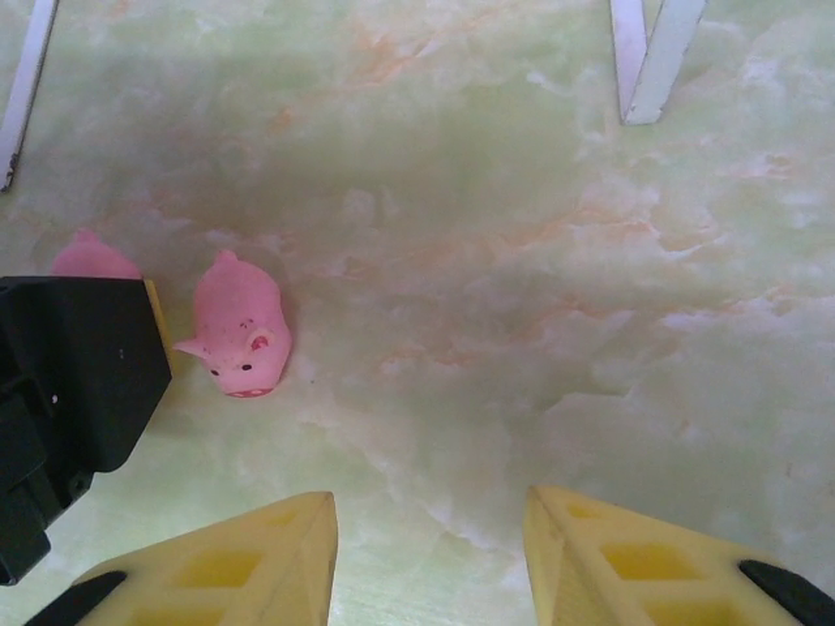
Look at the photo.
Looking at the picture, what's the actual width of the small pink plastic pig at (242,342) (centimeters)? Approximately 3.4 cm.
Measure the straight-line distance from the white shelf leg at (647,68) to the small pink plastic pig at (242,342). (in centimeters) Approximately 15.6 cm.
